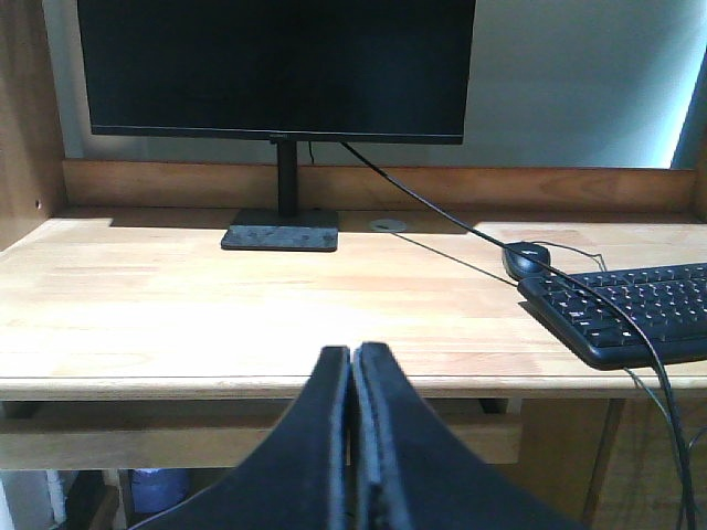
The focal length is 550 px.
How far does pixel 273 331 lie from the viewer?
593 millimetres

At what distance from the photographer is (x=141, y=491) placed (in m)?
1.26

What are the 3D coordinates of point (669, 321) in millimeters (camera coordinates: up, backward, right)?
(-80, -588, 333)

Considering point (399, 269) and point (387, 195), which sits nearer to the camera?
point (399, 269)

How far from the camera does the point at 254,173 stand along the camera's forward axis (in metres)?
0.97

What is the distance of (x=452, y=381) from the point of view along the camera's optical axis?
0.53m

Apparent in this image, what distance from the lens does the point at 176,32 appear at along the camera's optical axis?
75.1cm

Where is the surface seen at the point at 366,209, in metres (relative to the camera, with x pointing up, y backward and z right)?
(0.069, -1.003, 0.019)

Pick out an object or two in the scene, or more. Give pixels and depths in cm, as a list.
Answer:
- monitor (277, 66): 77.1 cm
- keyboard (635, 310): 60.5 cm

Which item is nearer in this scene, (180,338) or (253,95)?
(180,338)

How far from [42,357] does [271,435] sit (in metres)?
0.55

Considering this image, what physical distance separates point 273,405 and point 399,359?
13.4 cm

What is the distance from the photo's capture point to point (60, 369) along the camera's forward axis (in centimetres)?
51.6

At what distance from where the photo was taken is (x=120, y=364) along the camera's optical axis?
0.53 meters

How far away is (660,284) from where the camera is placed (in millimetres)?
662

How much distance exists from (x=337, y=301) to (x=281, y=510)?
604 millimetres

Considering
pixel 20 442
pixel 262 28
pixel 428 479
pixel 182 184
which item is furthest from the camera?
pixel 182 184

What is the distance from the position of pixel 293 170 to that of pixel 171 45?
262 millimetres
